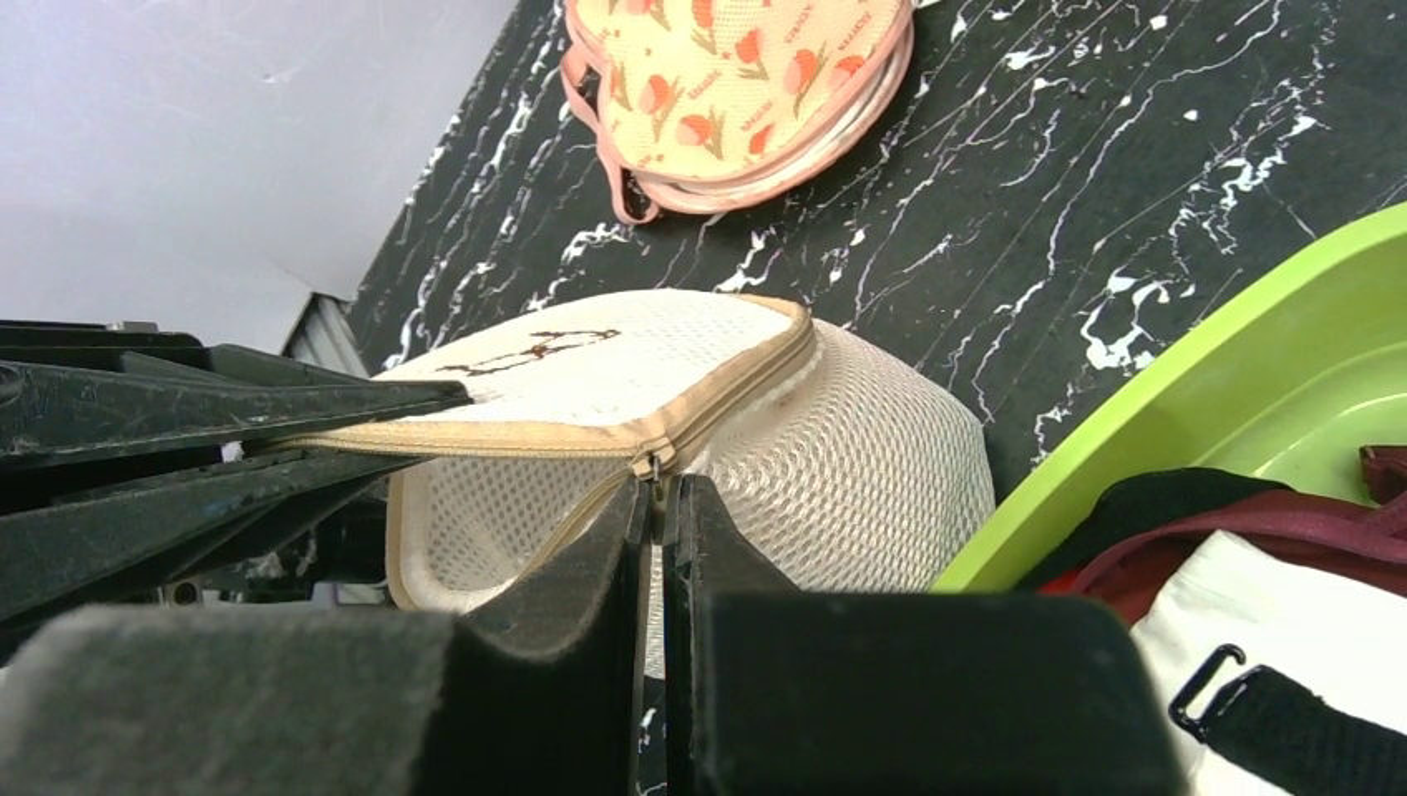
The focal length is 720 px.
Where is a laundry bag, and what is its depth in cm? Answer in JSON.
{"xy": [647, 382], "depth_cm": 16.2}
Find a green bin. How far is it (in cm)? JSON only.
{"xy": [1273, 390], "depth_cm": 23.2}
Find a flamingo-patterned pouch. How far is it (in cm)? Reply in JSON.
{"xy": [749, 83], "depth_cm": 40.7}
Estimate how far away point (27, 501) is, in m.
0.14
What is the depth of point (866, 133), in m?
0.38
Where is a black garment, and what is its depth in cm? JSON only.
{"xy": [1155, 498], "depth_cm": 22.8}
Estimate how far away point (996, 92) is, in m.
0.34
